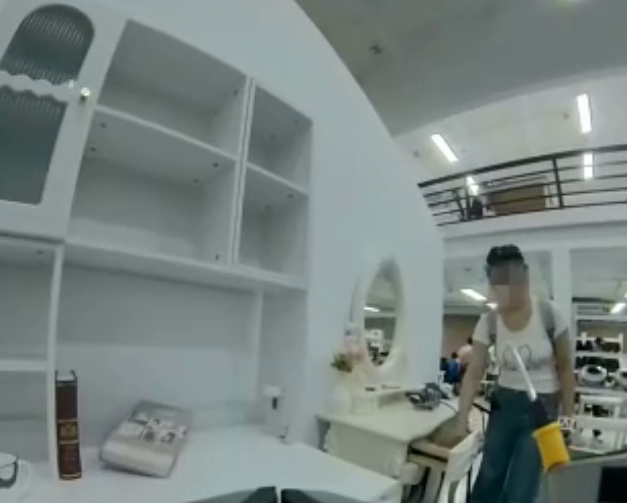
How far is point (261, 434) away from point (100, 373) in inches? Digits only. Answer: 22.4
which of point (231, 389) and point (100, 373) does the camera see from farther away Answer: point (231, 389)
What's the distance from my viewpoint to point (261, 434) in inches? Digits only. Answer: 35.9
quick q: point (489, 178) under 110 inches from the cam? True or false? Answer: False.
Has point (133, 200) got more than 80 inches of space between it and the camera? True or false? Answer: False.
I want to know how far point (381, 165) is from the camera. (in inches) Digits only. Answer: 82.7
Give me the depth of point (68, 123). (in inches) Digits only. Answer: 22.1
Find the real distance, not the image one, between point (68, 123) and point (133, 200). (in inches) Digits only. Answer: 13.6
